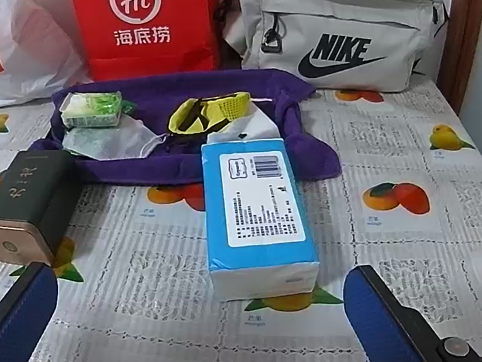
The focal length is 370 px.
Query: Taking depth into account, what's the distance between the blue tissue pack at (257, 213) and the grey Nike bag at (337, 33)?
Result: Approximately 35.1 cm.
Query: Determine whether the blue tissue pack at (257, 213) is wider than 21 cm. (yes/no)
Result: no
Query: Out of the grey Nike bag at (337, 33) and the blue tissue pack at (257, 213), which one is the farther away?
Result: The grey Nike bag is more distant.
